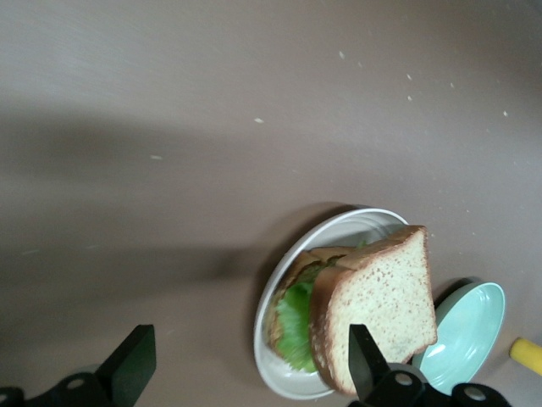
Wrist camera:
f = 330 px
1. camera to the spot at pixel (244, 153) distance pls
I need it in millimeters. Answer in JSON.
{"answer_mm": 240}
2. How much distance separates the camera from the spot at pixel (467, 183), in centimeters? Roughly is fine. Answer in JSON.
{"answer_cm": 41}
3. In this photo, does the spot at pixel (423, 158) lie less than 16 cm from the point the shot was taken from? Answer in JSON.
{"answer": false}
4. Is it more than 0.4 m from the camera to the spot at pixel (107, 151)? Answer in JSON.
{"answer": false}
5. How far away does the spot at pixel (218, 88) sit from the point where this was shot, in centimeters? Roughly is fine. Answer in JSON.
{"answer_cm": 22}
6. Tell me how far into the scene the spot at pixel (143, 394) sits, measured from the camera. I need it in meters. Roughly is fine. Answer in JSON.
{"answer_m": 0.25}
